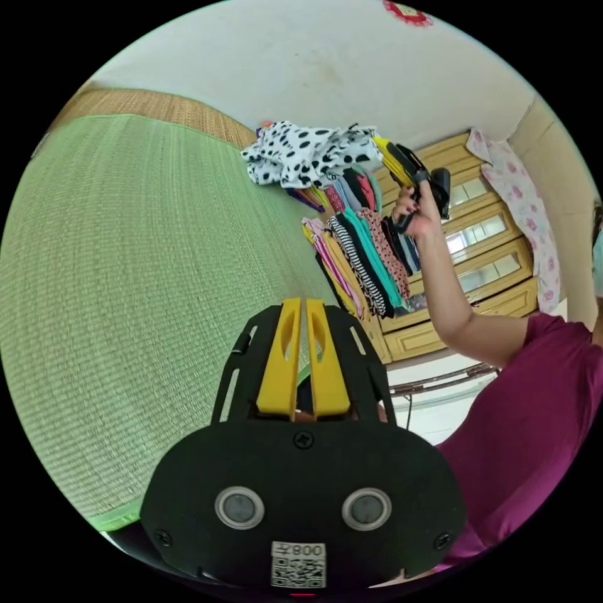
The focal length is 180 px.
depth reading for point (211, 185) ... 258 mm
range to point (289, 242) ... 429 mm
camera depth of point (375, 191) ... 1027 mm
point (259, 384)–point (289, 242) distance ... 409 mm
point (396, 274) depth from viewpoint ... 467 mm
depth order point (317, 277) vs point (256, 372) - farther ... point (317, 277)
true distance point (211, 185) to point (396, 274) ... 508 mm
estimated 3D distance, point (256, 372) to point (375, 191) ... 1369 mm
